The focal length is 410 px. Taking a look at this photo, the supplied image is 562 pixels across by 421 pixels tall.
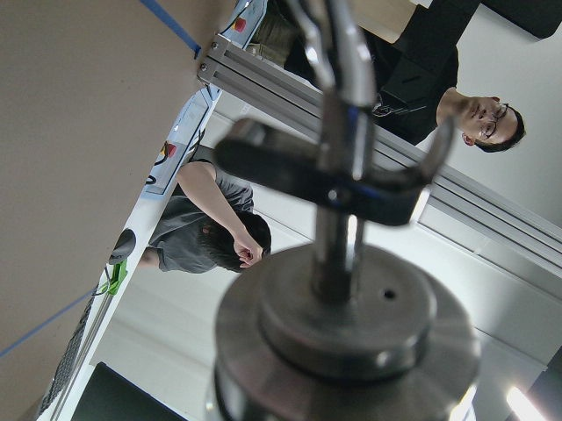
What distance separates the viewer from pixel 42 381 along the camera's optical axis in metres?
0.640

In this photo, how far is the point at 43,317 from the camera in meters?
0.509

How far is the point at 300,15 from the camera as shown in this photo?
0.359 ft

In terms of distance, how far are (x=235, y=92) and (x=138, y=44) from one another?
0.199 m

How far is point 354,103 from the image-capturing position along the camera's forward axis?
0.369 feet

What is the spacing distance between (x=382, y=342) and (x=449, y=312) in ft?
0.119

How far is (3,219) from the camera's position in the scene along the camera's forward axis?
0.321m

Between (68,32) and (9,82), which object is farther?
(68,32)

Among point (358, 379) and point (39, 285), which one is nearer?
point (358, 379)

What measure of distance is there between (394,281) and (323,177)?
5.4 centimetres

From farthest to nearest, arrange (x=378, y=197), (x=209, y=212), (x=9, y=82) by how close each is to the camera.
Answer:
(x=209, y=212)
(x=9, y=82)
(x=378, y=197)

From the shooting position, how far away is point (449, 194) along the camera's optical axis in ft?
1.914

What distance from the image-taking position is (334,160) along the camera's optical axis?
120 mm

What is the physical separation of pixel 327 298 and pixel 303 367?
0.081 feet

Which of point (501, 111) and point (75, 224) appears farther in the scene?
point (501, 111)

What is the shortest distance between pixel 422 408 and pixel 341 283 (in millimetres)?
44

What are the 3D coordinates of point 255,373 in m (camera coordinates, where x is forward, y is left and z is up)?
(0.130, 0.008, -0.052)

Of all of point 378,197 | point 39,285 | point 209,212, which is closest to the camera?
point 378,197

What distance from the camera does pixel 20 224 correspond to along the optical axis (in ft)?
1.141

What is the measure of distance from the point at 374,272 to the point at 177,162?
3.162 ft

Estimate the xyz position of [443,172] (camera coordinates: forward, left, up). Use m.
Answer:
(0.579, -0.230, 0.053)

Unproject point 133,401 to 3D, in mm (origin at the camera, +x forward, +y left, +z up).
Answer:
(793, 290, -376)

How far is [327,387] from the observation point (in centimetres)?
12.6
